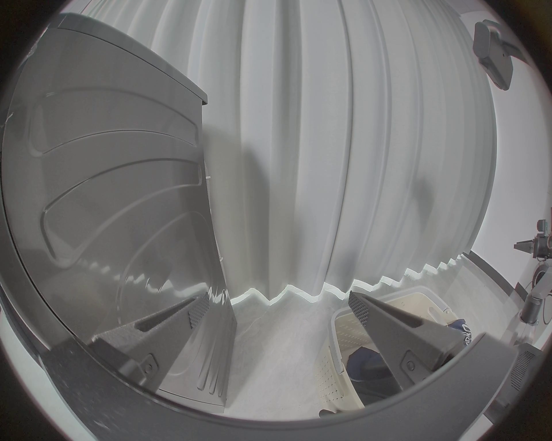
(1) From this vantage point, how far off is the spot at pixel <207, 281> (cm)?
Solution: 33.0 cm.
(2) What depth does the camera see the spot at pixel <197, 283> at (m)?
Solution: 0.279 m.
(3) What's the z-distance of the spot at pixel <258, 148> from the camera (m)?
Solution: 0.451 m.
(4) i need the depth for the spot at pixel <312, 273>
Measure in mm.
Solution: 669 mm.
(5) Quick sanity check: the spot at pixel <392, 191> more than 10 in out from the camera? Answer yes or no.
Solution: Yes.
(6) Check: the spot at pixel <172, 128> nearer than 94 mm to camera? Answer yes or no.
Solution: No.
